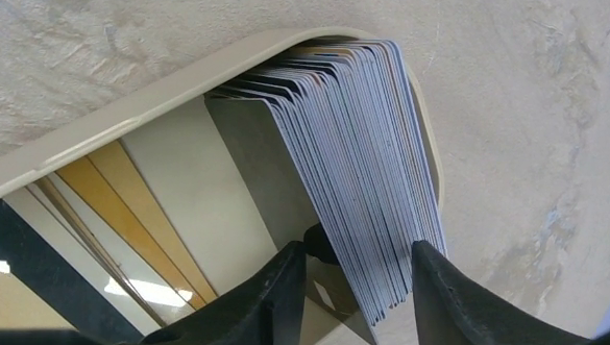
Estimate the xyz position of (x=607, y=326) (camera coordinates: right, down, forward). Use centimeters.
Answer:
(27.5, 14.0, 37.1)

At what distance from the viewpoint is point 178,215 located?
6.69 inches

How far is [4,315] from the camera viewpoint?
0.500 ft

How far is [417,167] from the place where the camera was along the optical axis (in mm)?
139

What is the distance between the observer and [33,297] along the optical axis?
0.155 meters

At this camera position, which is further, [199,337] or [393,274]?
[393,274]

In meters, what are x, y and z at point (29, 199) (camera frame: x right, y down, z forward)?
(-0.083, 0.009, 0.148)

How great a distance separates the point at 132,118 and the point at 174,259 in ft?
0.215

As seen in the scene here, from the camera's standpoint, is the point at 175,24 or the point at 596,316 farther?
the point at 596,316

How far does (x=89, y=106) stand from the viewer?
0.498ft

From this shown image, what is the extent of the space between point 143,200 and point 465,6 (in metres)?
0.160

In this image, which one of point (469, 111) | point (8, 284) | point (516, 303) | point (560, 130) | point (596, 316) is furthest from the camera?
point (596, 316)

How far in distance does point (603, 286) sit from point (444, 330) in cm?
35.2

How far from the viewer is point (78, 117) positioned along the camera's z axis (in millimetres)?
151

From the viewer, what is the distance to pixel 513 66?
228 millimetres

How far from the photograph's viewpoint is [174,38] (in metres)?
0.157

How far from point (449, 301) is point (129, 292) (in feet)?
0.405

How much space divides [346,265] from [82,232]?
0.088 metres

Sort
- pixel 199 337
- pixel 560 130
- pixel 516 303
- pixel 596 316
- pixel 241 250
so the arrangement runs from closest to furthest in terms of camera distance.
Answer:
pixel 199 337 → pixel 241 250 → pixel 560 130 → pixel 516 303 → pixel 596 316

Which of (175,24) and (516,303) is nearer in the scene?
(175,24)

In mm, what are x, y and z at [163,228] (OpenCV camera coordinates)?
(-50, 21, 169)

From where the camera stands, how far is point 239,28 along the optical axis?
0.165m

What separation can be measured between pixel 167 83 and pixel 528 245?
0.241m
